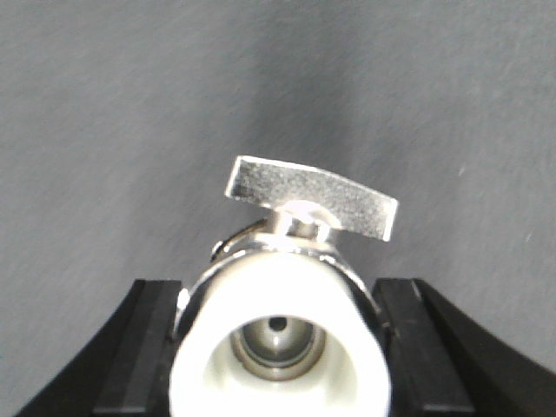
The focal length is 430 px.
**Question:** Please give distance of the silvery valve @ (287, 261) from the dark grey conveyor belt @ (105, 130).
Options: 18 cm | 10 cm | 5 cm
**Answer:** 18 cm

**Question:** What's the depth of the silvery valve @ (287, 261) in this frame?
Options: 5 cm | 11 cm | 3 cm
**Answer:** 11 cm

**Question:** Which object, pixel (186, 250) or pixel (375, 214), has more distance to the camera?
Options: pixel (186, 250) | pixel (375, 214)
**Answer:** pixel (186, 250)

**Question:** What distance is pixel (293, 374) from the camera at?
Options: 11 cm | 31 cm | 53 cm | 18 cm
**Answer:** 11 cm

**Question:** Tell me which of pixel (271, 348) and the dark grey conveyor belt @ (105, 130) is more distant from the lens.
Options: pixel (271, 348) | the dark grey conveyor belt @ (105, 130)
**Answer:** the dark grey conveyor belt @ (105, 130)

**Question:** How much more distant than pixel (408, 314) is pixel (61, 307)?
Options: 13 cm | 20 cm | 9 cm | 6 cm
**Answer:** 13 cm

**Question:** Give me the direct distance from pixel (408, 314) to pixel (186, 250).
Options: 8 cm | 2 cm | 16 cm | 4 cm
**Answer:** 16 cm

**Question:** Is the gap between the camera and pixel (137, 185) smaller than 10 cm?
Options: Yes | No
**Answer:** No

